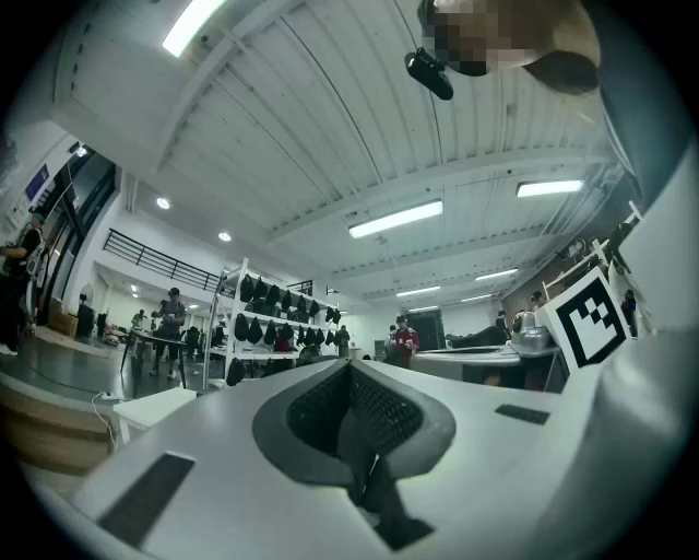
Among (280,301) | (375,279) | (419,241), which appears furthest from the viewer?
(375,279)

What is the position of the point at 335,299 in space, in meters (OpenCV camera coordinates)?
(-0.395, 0.635, 5.283)

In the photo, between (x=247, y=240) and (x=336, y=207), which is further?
(x=247, y=240)

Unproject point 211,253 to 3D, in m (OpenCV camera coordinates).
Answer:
(-5.535, -1.066, 5.540)

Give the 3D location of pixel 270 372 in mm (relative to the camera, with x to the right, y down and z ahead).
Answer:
(-827, 990, 1530)

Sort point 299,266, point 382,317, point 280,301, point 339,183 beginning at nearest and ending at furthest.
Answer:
point 339,183, point 280,301, point 299,266, point 382,317

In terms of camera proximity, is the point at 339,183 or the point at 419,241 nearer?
the point at 339,183

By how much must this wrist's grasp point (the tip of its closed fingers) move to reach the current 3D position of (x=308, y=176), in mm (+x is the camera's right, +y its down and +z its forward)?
(-468, -1252, 1608)

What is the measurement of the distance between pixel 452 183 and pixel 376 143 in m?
1.090

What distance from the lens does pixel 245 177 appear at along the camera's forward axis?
1619 mm

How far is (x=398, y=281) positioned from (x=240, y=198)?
168.02 inches

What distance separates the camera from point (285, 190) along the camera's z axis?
1888 millimetres

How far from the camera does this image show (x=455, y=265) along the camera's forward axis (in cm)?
379.3

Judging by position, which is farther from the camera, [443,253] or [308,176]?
[443,253]

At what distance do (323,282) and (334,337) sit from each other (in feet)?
5.002

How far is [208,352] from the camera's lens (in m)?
1.463

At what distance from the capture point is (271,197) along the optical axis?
6.433 feet

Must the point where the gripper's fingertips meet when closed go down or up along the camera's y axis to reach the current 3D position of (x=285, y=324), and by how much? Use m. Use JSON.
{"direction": "down", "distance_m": 0.498}

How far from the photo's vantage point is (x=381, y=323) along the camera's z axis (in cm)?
540.4

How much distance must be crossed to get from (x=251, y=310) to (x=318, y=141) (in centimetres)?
197.0

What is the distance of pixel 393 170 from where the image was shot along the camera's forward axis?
1657mm

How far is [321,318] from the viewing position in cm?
301.1

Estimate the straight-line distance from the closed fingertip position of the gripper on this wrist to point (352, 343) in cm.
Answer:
595.4

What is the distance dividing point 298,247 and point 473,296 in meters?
5.572

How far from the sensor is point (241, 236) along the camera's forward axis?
2256 mm

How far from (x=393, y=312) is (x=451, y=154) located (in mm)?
4677

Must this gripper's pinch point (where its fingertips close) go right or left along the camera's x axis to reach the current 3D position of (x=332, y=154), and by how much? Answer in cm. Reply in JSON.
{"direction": "left", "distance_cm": 16.9}
